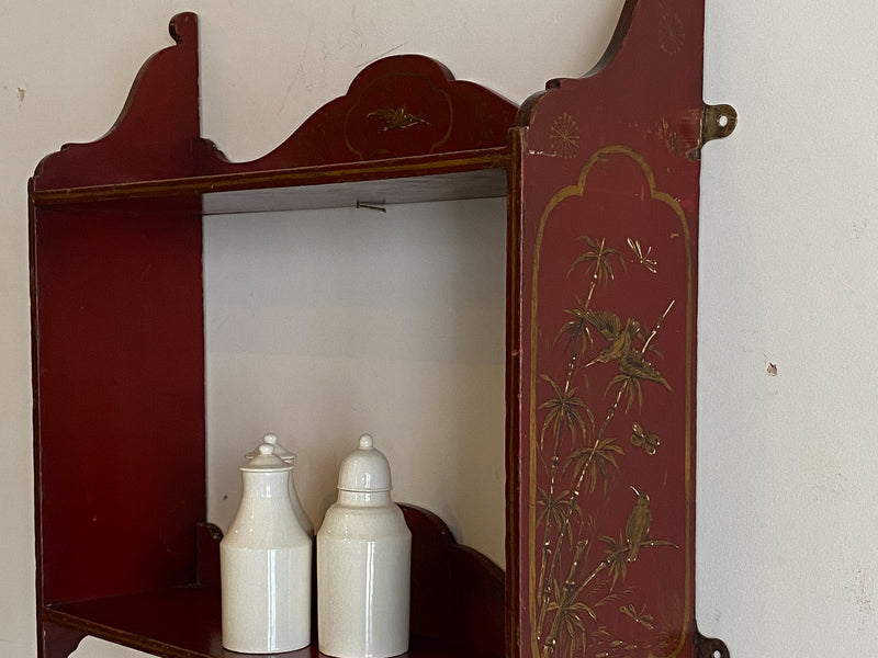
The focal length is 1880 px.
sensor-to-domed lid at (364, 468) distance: 5 feet
